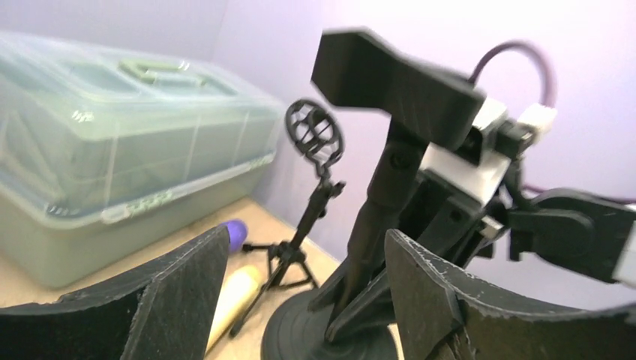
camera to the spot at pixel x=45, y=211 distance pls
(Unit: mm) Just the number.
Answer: 288
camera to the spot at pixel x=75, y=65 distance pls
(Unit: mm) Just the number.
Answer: 344
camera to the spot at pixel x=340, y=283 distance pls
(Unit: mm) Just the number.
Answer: 220
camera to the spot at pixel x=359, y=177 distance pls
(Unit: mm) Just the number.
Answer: 644
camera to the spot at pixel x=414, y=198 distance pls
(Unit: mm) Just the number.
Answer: 235
